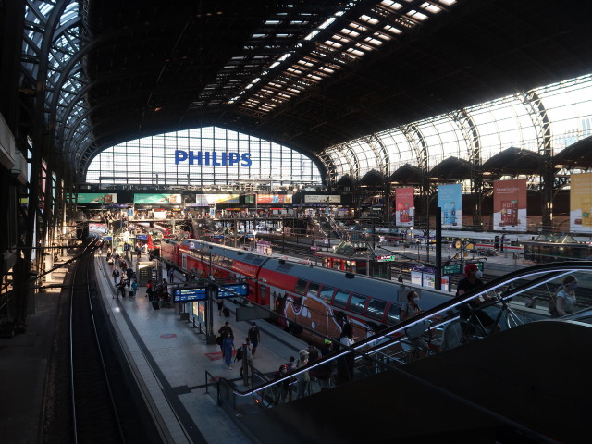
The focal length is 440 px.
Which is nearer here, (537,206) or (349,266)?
(349,266)

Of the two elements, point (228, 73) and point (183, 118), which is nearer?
point (228, 73)

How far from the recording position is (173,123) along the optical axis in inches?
2501

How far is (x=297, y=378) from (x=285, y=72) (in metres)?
41.5

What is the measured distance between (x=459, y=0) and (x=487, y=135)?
20967 millimetres

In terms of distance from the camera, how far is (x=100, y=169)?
65562mm

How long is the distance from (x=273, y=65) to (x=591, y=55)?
86.2 feet

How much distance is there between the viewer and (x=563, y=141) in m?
37.4

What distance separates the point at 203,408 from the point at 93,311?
1510 centimetres

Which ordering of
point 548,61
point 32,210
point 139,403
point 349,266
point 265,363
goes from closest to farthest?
1. point 139,403
2. point 265,363
3. point 32,210
4. point 349,266
5. point 548,61

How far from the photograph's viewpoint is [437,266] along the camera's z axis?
15375 mm

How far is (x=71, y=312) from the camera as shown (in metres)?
23.2

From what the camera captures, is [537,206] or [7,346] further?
[537,206]

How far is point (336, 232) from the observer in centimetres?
5269

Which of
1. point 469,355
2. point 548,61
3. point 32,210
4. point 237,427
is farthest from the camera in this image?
point 548,61

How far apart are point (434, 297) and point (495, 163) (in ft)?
124

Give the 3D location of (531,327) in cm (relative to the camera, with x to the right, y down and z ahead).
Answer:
(202, 91, 379)

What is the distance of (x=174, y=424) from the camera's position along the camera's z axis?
32.2 ft

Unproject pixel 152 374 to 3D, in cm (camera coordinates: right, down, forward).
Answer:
(-425, 450, 1306)

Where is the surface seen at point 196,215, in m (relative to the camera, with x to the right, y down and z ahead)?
(-14.15, -0.86, 62.91)

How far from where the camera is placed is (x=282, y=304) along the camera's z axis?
1773 cm

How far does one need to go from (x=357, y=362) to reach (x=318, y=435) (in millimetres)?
1383

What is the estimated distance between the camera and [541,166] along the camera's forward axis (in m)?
38.7
